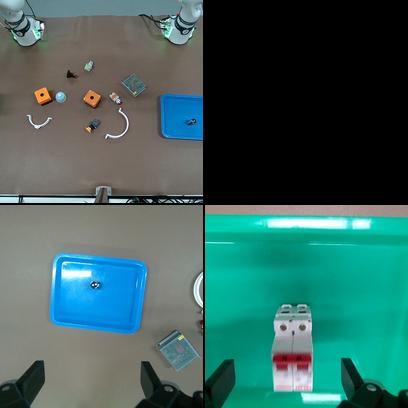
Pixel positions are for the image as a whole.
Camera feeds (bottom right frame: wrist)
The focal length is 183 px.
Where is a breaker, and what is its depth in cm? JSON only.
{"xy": [292, 349], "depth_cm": 15.6}
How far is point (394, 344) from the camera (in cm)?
22.4
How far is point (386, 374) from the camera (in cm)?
23.8
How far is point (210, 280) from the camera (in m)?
0.20
